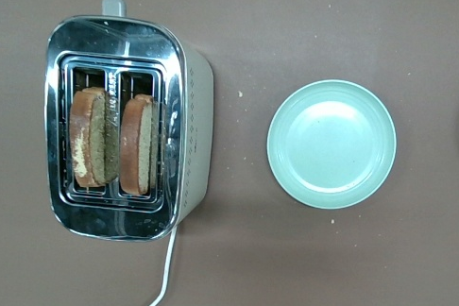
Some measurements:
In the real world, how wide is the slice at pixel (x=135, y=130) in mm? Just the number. 31
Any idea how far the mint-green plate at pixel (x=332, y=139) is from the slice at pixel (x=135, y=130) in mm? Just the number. 310
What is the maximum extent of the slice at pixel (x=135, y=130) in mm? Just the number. 105
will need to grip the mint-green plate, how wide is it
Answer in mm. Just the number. 199
